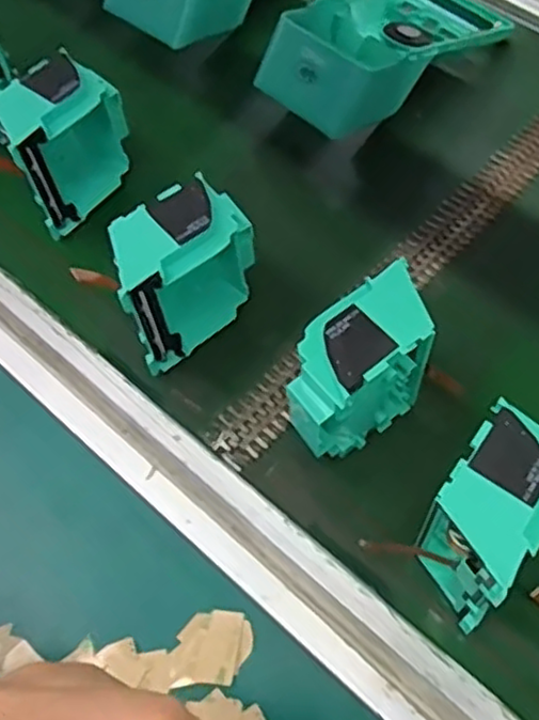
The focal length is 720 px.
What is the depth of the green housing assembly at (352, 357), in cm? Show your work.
Edge pixels: (289, 418), (429, 313)
Real size: about 8.3 cm
Size in the image = sqrt((429 - 289)^2 + (418 - 313)^2) = 175 px
Distance from the camera = focal length * real size / size in the image = 720 * 8.3 / 175 = 34.1 cm
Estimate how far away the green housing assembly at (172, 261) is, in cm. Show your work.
Edge pixels: (120, 303), (252, 225)
Real size: about 7.9 cm
Size in the image = sqrt((252 - 120)^2 + (303 - 225)^2) = 153 px
Distance from the camera = focal length * real size / size in the image = 720 * 7.9 / 153 = 37.2 cm
